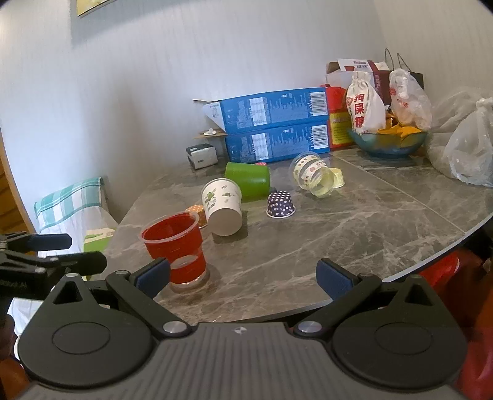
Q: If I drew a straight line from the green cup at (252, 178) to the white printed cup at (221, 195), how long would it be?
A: approximately 10.9 centimeters
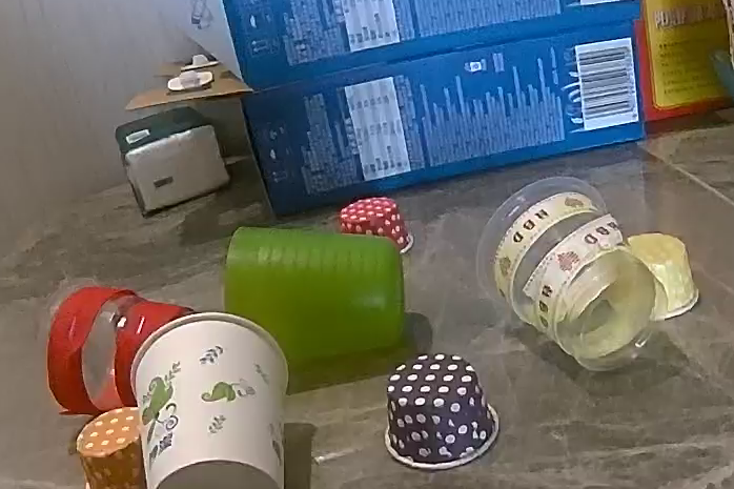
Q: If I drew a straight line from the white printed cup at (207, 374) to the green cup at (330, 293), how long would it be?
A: approximately 9.6 centimeters
